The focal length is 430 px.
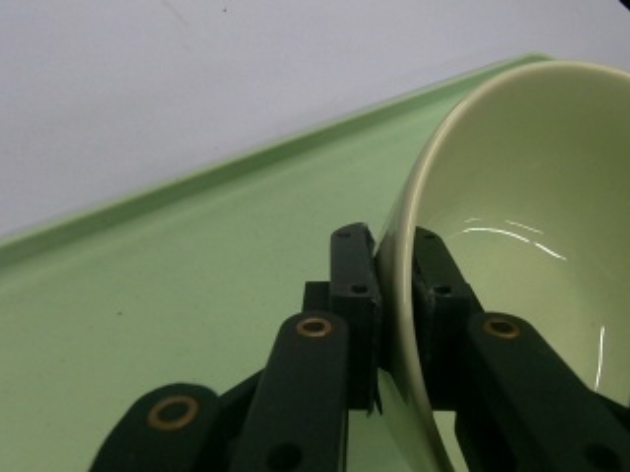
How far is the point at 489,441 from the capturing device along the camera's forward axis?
0.207 feet

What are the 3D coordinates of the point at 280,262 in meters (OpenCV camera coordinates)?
(-0.014, 0.011, 0.173)

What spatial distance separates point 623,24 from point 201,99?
0.414 m

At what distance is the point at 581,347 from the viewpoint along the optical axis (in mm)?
157

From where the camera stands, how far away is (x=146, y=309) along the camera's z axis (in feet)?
0.493

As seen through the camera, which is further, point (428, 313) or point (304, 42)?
point (304, 42)

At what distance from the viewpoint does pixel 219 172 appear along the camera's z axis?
17.4 cm

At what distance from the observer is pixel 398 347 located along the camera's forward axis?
3.04 inches

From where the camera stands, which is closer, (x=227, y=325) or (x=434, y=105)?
(x=227, y=325)

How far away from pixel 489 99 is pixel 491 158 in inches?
1.40

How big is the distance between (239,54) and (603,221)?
18.5 centimetres

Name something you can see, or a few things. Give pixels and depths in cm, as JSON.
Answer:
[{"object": "bowl", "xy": [593, 219], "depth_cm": 15.8}, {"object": "tray", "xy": [166, 286], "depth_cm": 15.6}]

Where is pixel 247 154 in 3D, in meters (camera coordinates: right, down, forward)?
(-0.028, -0.034, 0.179)

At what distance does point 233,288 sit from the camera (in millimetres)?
162

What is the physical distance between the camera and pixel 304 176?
19.5 cm

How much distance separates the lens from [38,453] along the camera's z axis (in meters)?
0.125

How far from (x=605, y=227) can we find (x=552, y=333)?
0.150 feet

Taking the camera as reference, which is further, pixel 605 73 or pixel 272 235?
pixel 272 235
